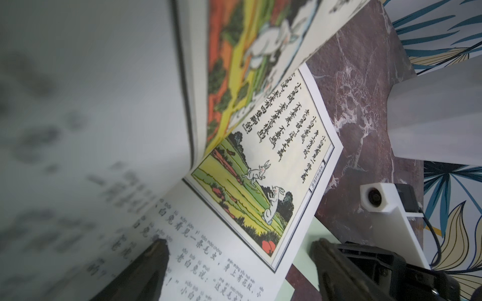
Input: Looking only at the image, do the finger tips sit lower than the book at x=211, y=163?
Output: Yes.
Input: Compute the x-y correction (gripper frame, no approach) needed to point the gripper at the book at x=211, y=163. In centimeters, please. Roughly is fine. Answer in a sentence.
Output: It needs 2 centimetres to the left and 2 centimetres up.
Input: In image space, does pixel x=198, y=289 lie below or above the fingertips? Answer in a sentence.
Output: Pixel x=198, y=289 appears below the fingertips in the shot.
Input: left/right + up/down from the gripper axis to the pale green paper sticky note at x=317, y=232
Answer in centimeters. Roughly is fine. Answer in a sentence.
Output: To line the gripper up with the pale green paper sticky note at x=317, y=232 in its own frame, it should move 9 centimetres to the right and 8 centimetres down.
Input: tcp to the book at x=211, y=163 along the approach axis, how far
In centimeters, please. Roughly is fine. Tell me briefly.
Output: 4 centimetres from the fingertips.
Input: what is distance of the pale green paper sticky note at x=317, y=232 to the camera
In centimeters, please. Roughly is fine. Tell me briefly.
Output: Depth: 20 centimetres.
